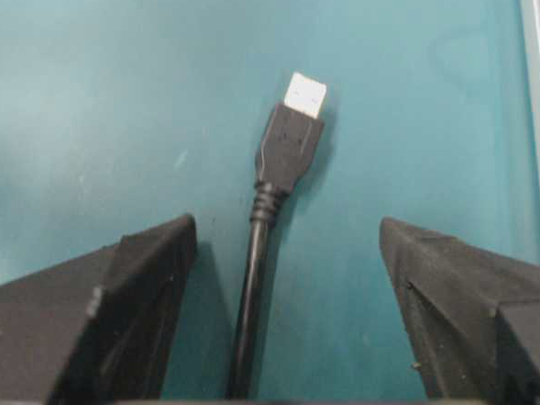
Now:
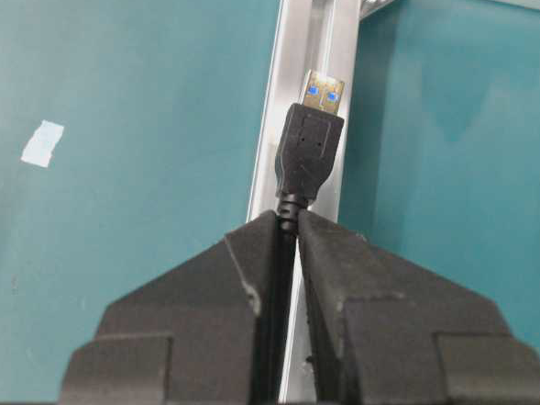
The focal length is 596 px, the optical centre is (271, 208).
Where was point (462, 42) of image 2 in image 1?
out of view
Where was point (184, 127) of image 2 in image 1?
[446, 114]
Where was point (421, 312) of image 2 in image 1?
on the gripper
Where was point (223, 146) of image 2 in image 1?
[495, 133]
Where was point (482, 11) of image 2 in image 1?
out of view
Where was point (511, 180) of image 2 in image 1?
out of view
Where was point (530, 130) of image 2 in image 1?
out of view
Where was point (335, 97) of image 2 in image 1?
moved
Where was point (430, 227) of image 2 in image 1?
out of view
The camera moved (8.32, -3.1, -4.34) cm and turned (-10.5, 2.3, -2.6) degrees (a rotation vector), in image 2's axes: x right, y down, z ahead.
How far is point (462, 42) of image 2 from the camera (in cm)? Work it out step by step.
Same point in image 1: out of view, so can't triangulate
Depth by eye ≈ 25.3 cm
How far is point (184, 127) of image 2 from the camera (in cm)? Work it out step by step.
Same point in image 1: (446, 114)
Lens distortion: small
Without the rotation = (446, 114) rotated by (10.5, -2.3, 2.6) degrees = (434, 7)
Shift in x = 434 - 184 = 250 px
Pixels from centre = 434 - 271 = 163 px
Depth = (focal length * move right - pixels from centre * move ahead) / shift = (596 * 8.32 - 163 * (-4.34)) / 250 = (4958.72 - (-707.42)) / 250 = 5666.14 / 250 = 22.7 cm
